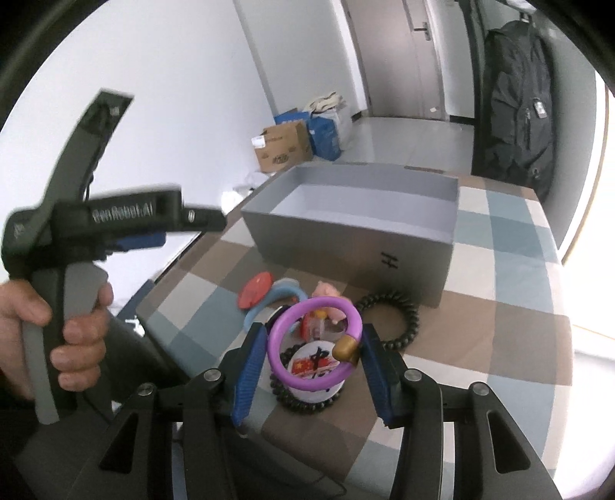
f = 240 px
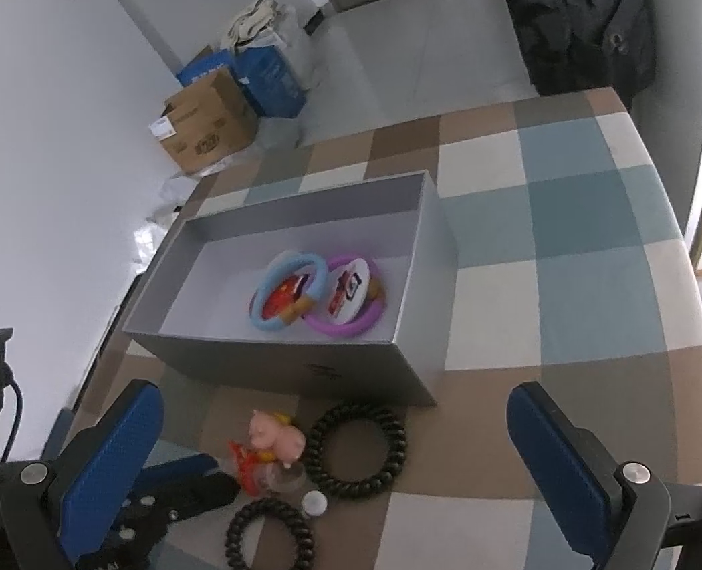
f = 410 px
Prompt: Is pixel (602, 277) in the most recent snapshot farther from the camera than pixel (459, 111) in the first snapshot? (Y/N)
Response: N.

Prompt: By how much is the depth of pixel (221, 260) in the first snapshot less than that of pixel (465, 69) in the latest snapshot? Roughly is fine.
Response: 92 cm.

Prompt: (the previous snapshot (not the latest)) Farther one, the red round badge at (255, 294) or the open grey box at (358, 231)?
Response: The red round badge.

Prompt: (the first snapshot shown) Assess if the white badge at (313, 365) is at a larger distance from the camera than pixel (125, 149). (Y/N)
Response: N.

